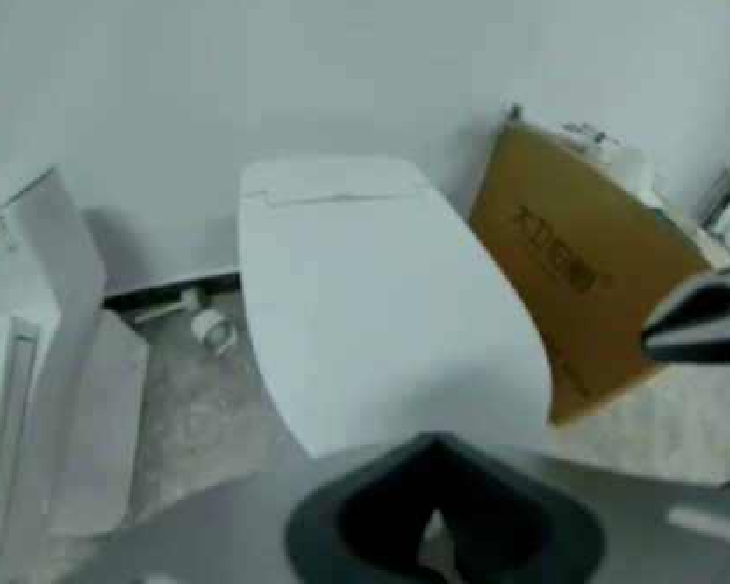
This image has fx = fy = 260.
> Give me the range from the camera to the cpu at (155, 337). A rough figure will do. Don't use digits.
Not in view.
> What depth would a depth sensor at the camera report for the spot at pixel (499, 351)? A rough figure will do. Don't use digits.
Twenty-nine centimetres.
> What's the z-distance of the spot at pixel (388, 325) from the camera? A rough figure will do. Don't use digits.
Thirty-one centimetres.
